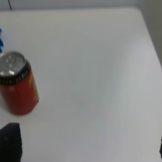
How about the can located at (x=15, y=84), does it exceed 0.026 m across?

yep

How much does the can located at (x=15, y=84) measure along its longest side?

It comes to about 0.12 m.

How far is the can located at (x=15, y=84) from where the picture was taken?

Somewhere near 0.34 m.

